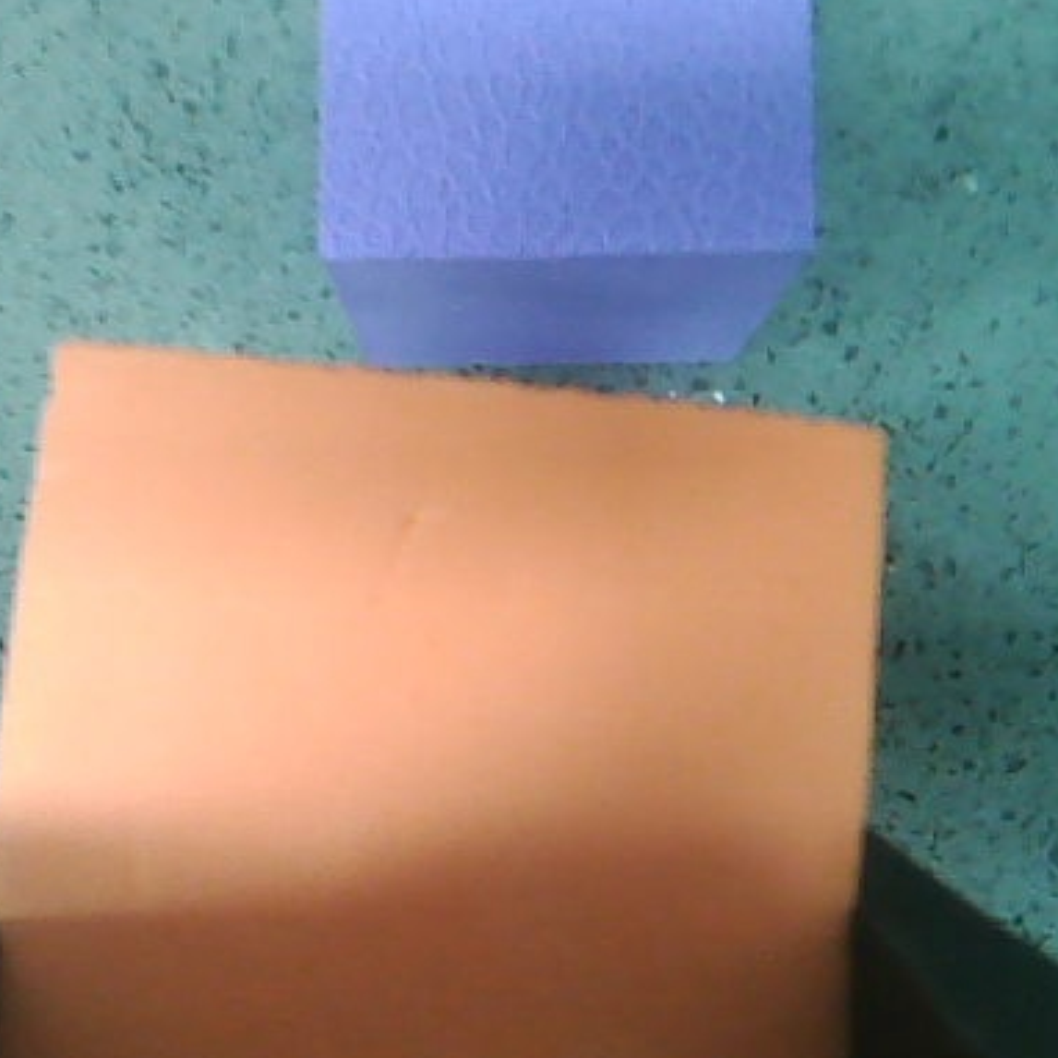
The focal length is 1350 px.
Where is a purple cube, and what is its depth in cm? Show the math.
Location: (571, 128)
Opposite edges: (322, 156), (812, 156)
Size in the image = 812 - 322 = 490 px
True size ~ 5.9 cm
Distance from the camera = focal length * true size / size in the image = 1350 * 5.9 / 490 = 16.3 cm
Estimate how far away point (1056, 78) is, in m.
0.222
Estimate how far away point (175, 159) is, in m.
0.233
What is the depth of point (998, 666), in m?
0.213
